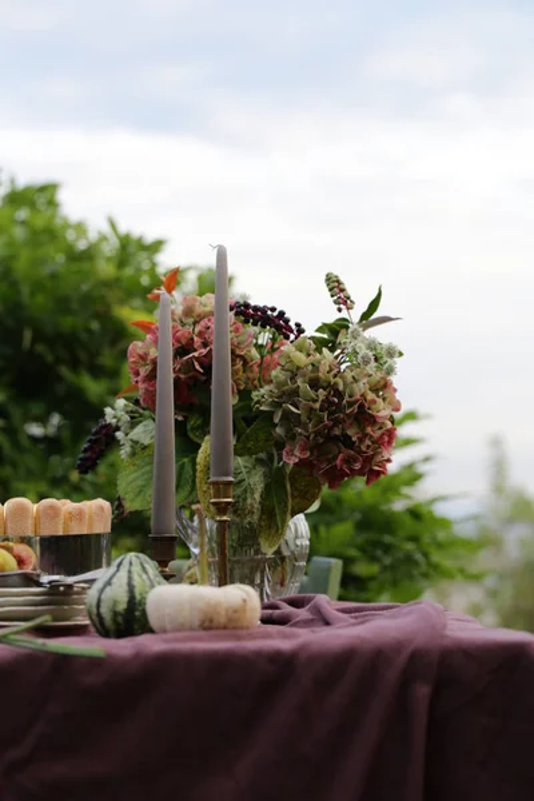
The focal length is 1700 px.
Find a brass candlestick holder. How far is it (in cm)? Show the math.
Position in the image: (222, 521)
Edges: (222, 478), (223, 585)
Span in pixels = sqrt((223 - 222)^2 + (585 - 478)^2) = 107 px
True span: about 10.5 cm
Distance from the camera = focal length * true span / span in pixels = 1700 * 10.5 / 107 = 166.8 cm
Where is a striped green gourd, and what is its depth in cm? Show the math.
Position in the image: (123, 597)
Edges: (103, 636), (143, 554)
Span in pixels = sqrt((143 - 103)^2 + (636 - 554)^2) = 91 px
True span: about 8.3 cm
Distance from the camera = focal length * true span / span in pixels = 1700 * 8.3 / 91 = 155.1 cm
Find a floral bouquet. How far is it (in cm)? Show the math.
Position in the image: (273, 409)
Edges: (86, 443), (393, 385)
Span in pixels = sqrt((393 - 86)^2 + (443 - 385)^2) = 312 px
True span: about 34.1 cm
Distance from the camera = focal length * true span / span in pixels = 1700 * 34.1 / 312 = 185.8 cm
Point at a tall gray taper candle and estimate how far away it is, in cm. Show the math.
Position in the image: (163, 429)
Edges: (163, 536), (166, 293)
Span in pixels = sqrt((166 - 163)^2 + (536 - 293)^2) = 243 px
True span: about 24.8 cm
Distance from the camera = focal length * true span / span in pixels = 1700 * 24.8 / 243 = 173.5 cm
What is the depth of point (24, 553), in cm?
173.5
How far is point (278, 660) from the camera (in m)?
1.496
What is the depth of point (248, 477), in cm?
184.8
